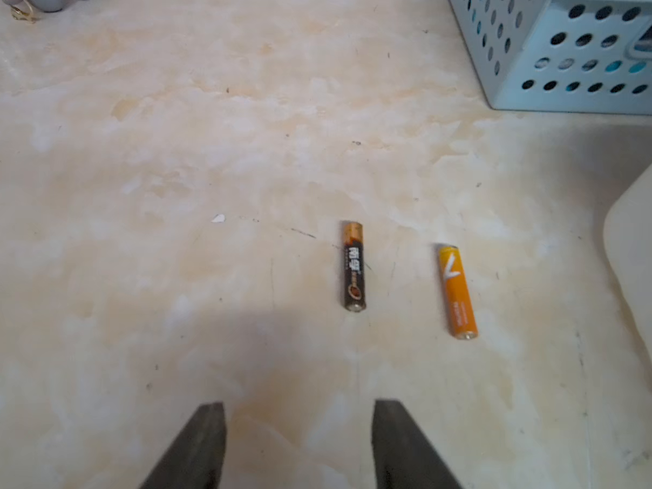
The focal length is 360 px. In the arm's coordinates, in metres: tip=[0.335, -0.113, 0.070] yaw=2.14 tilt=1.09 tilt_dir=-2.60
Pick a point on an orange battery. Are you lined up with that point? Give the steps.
Orange battery: pixel (459, 300)
Where the gripper would land if it went straight down: (292, 446)
Gap right in the picture ≈ 0.079 m
Gap up in the picture ≈ 0.055 m
Picture right, in the arm's axes = (cos(yaw), sin(yaw)) = (cos(2.14), sin(2.14)) = (-0.539, 0.842)
Picture up, in the arm's axes = (-sin(yaw), cos(yaw)) = (-0.842, -0.539)
Move = gap right · picture right + gap up · picture up = 0.079 · (-0.539, 0.842) + 0.055 · (-0.842, -0.539) = (-0.089, 0.037) m
New position = tip + move = (0.335, -0.113) + (-0.089, 0.037) = (0.246, -0.076) m
Length of the move = √((-0.089)² + 0.037²) = 0.096 m
Lined up (within 0.02 m)? 0.096 ≥ 0.02, so no
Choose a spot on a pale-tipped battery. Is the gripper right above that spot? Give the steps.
Pale-tipped battery: pixel (354, 298)
Where the gripper would land if it went straight down: (292, 446)
Gap right in the picture ≈ 0.030 m
Gap up in the picture ≈ 0.056 m
Picture right, in the arm's axes = (cos(yaw), sin(yaw)) = (cos(2.14), sin(2.14)) = (-0.539, 0.842)
Picture up, in the arm's axes = (-sin(yaw), cos(yaw)) = (-0.842, -0.539)
Move = gap right · picture right + gap up · picture up = 0.030 · (-0.539, 0.842) + 0.056 · (-0.842, -0.539) = (-0.063, -0.005) m
New position = tip + move = (0.335, -0.113) + (-0.063, -0.005) = (0.272, -0.118) m
Length of the move = √((-0.063)² + (-0.005)²) = 0.063 m
Lined up (within 0.02 m)? 0.063 ≥ 0.02, so no
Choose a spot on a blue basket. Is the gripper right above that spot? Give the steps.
Blue basket: pixel (552, 33)
Where the gripper would land if it went straight down: (292, 446)
Gap right in the picture ≈ 0.145 m
Gap up in the picture ≈ 0.182 m
Picture right, in the arm's axes = (cos(yaw), sin(yaw)) = (cos(2.14), sin(2.14)) = (-0.539, 0.842)
Picture up, in the arm's axes = (-sin(yaw), cos(yaw)) = (-0.842, -0.539)
Move = gap right · picture right + gap up · picture up = 0.145 · (-0.539, 0.842) + 0.182 · (-0.842, -0.539) = (-0.231, 0.024) m
New position = tip + move = (0.335, -0.113) + (-0.231, 0.024) = (0.104, -0.089) m
Length of the move = √((-0.231)² + 0.024²) = 0.232 m
Lined up (within 0.02 m)? 0.232 ≥ 0.02, so no
